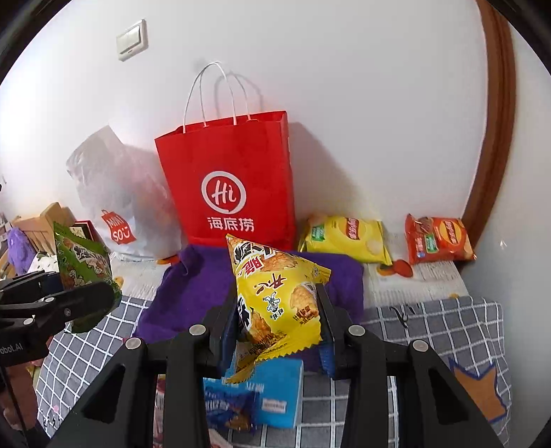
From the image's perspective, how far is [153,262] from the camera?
1.490 ft

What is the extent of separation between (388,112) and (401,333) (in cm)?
38.6

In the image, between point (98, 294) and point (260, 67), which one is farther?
point (260, 67)

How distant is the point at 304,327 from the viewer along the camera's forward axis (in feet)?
0.277

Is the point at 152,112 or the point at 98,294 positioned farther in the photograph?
the point at 152,112

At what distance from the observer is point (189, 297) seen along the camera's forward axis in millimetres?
362

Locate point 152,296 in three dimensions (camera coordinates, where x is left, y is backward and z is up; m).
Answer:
(0.251, -0.373, -0.143)

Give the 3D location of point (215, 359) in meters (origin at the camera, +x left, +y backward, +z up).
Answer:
(0.022, -0.064, -0.048)

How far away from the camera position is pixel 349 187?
0.439m

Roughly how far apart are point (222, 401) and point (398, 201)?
49.0cm

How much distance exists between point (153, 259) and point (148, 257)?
0.014 meters

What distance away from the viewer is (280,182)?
330 millimetres

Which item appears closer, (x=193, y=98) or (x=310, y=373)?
(x=310, y=373)

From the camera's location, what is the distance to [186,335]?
71mm

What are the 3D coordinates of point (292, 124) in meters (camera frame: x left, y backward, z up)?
(-0.032, -0.382, 0.188)

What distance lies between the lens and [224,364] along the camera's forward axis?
0.067 m

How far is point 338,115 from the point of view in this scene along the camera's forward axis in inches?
14.03

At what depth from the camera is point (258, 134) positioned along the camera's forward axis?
0.290 m

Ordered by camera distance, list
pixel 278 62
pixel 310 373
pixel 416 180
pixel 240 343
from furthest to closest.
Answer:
1. pixel 416 180
2. pixel 278 62
3. pixel 310 373
4. pixel 240 343

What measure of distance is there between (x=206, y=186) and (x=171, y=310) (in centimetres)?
22.7

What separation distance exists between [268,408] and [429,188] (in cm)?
51.0

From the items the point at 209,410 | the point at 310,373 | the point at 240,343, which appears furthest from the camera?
the point at 310,373

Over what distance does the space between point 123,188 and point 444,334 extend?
2.071 feet
